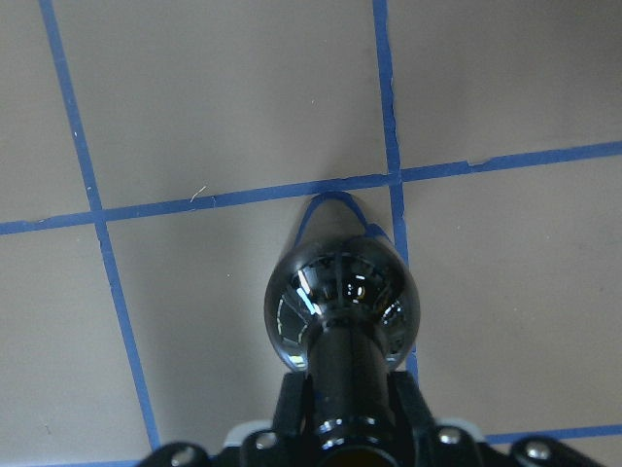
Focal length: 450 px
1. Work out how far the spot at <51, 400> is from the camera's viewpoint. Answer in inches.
16.4 inches from the camera.
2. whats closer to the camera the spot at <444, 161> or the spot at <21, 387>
It's the spot at <444, 161>.
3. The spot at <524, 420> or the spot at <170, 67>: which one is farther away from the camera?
That would be the spot at <524, 420>.
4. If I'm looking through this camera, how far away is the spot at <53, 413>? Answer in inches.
Somewhere near 16.5 inches.
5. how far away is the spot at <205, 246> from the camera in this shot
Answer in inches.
The camera is 14.4 inches from the spot at <205, 246>.
